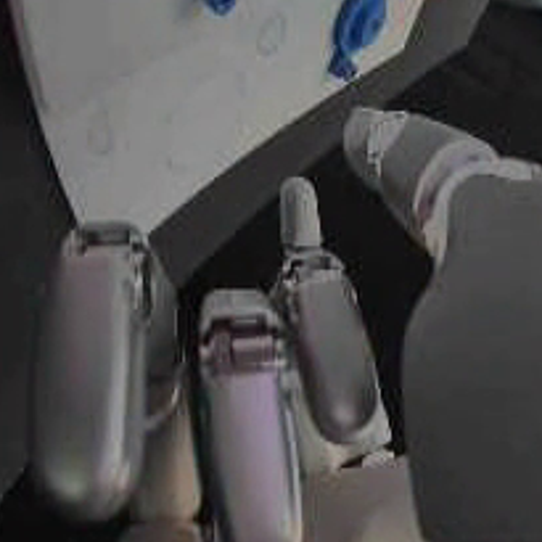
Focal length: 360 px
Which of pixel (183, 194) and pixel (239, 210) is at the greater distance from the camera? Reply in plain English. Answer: It's pixel (239, 210).
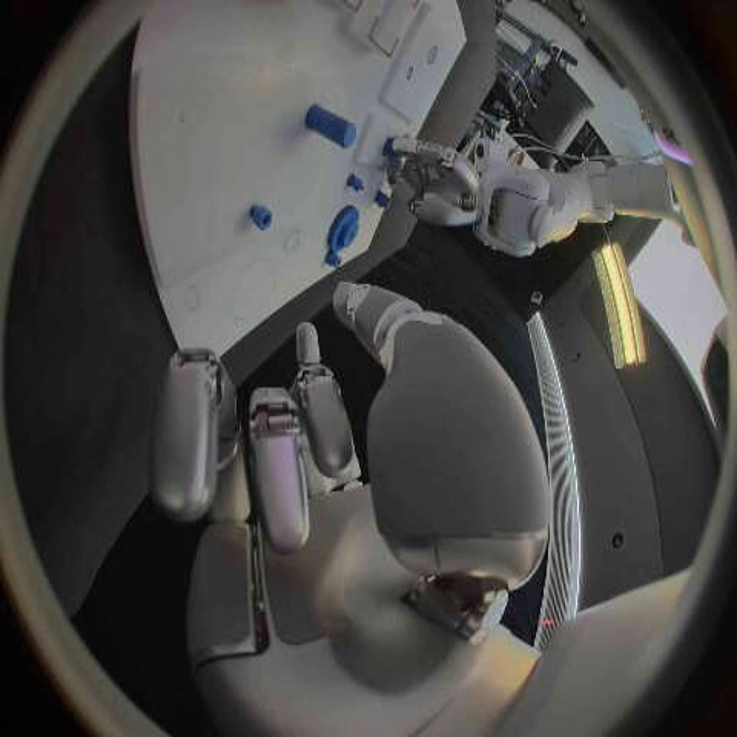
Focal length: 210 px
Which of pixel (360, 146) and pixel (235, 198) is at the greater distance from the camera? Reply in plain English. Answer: It's pixel (360, 146).
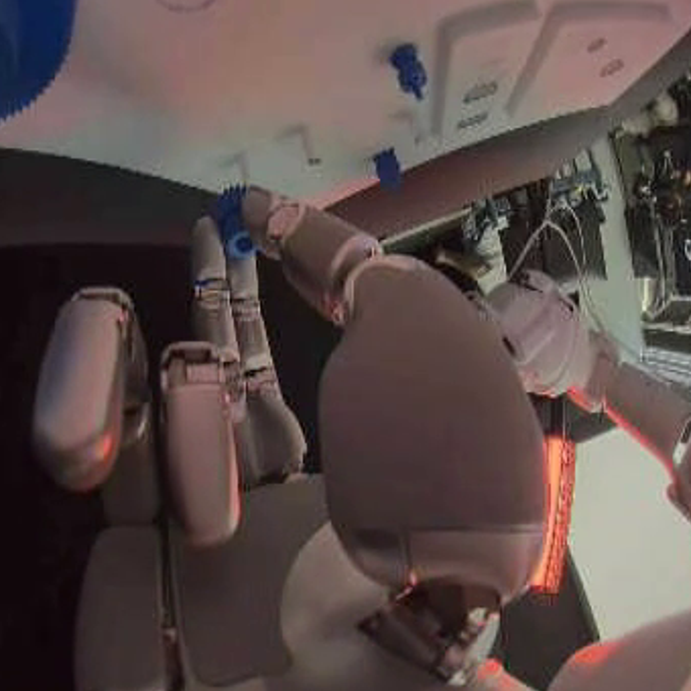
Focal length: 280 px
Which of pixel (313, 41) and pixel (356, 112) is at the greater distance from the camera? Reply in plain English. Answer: It's pixel (356, 112).
